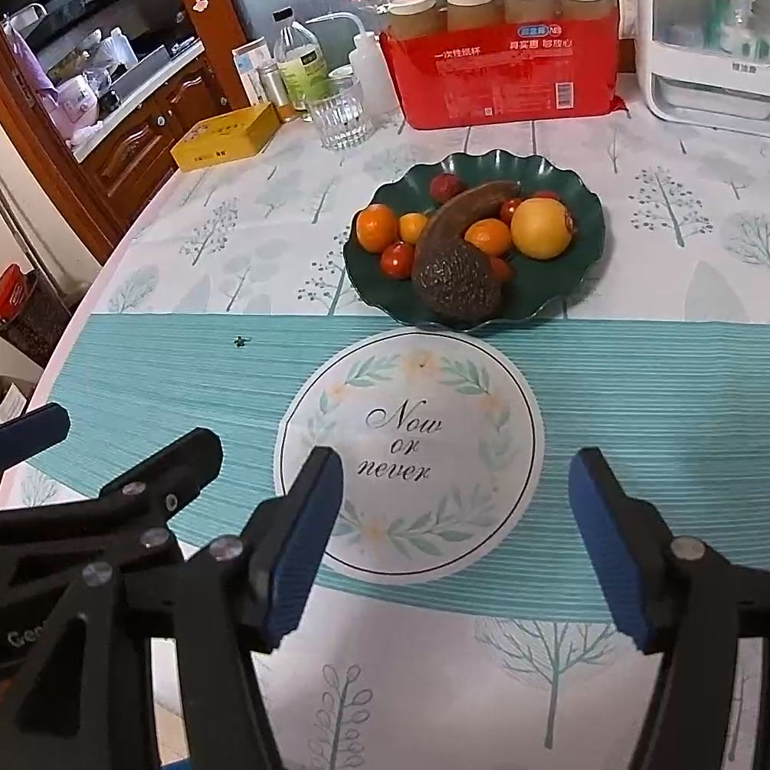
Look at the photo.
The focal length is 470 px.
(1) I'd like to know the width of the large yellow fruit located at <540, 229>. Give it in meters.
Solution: 0.052 meters or so.
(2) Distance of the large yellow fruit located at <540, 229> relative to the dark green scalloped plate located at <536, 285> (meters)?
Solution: Estimated: 0.047 meters.
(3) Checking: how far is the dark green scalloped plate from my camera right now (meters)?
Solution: Depth: 0.388 meters.
